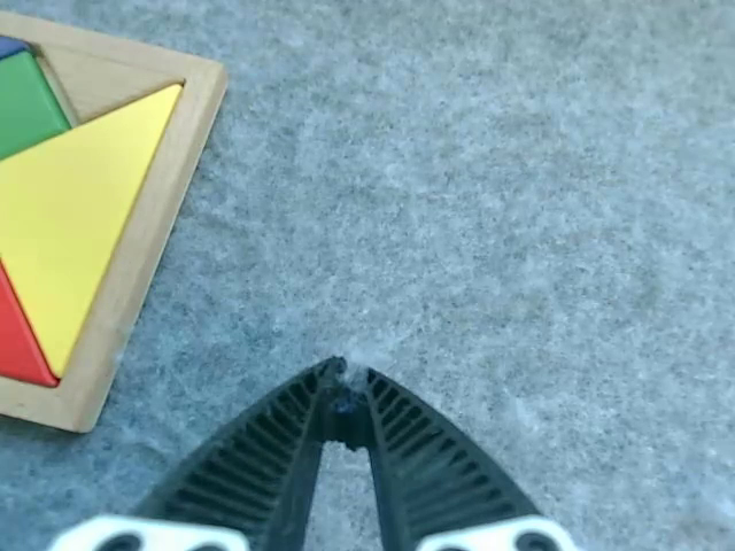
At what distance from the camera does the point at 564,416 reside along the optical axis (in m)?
0.155

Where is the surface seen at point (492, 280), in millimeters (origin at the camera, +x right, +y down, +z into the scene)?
(35, 1, 165)

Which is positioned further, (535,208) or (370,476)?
(535,208)

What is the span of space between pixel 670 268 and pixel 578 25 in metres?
0.099

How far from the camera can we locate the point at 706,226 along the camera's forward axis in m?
0.177

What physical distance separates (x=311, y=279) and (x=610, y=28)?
151 mm

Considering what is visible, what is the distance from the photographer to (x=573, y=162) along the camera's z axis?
0.180 m

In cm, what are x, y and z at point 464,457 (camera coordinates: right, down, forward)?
(1.5, 3.3, 9.4)

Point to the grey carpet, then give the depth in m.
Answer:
(517, 172), 0.178 m

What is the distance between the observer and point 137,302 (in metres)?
0.150

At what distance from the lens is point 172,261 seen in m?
0.160

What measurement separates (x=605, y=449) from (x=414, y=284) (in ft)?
0.244

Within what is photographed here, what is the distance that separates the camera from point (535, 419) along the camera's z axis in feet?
0.505

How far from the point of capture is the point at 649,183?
180mm

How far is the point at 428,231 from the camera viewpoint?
0.169 meters

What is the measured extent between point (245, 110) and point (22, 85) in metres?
0.068

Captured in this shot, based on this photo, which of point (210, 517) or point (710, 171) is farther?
point (710, 171)
